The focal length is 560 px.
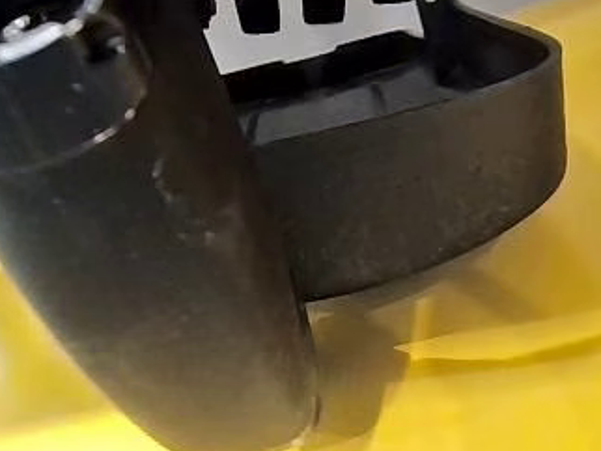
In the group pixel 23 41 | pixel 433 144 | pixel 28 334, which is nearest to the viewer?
pixel 23 41

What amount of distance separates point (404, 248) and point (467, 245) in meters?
0.011

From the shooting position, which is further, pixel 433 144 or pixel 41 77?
pixel 433 144

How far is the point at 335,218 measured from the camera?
7.9 cm

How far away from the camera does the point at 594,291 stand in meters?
0.115

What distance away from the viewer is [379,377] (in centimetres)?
11.4

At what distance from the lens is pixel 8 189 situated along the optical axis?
0.052 meters

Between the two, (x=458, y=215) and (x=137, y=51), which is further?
(x=458, y=215)

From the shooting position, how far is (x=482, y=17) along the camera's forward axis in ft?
0.494

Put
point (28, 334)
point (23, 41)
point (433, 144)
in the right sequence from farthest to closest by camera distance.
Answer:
point (28, 334)
point (433, 144)
point (23, 41)

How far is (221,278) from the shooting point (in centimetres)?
6.2

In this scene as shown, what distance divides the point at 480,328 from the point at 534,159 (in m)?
0.041

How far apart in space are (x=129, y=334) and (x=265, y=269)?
0.017 metres

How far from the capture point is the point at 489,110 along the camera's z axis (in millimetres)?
81

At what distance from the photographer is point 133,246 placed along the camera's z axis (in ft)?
0.189

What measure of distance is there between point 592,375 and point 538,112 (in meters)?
0.045

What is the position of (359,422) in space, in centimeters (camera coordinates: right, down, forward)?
(1.0, 3.5, 10.7)

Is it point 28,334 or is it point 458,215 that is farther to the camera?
point 28,334

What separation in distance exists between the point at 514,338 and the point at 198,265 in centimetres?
7.4

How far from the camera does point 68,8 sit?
48 mm

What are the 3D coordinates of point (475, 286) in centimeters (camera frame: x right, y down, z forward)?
(3.8, 1.3, 12.8)

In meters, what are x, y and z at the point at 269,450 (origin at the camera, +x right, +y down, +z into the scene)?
(-0.004, 0.030, 0.081)

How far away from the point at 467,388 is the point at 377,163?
50 millimetres
